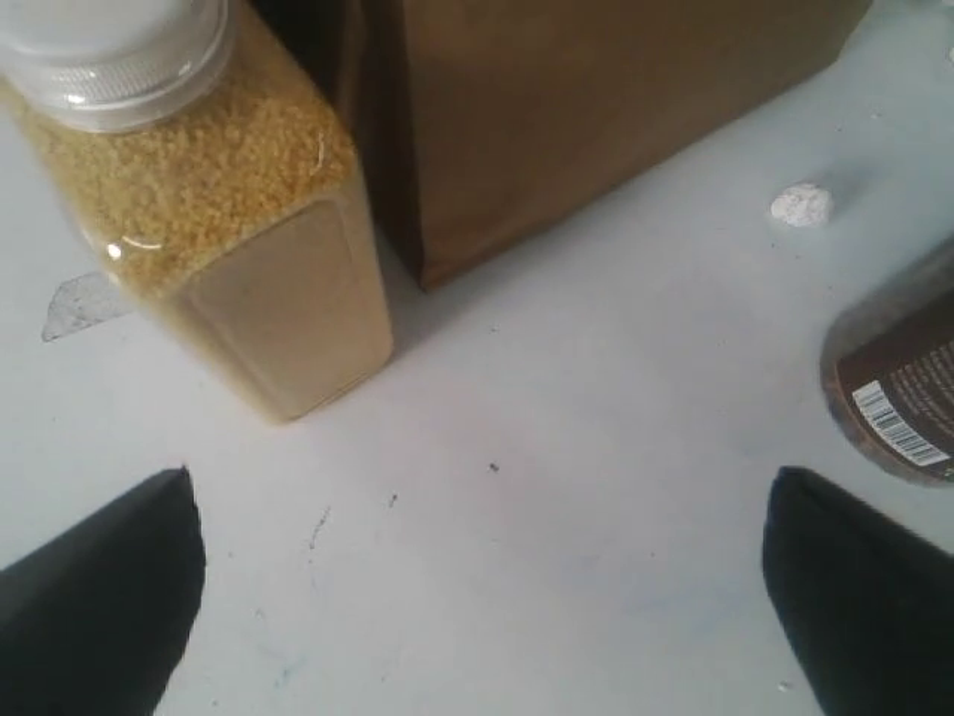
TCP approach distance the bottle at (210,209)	3.6cm
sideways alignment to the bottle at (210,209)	left by 5.1cm
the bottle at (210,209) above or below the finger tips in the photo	above
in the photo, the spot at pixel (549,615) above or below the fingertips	below
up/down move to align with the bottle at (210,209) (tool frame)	up by 4.4cm
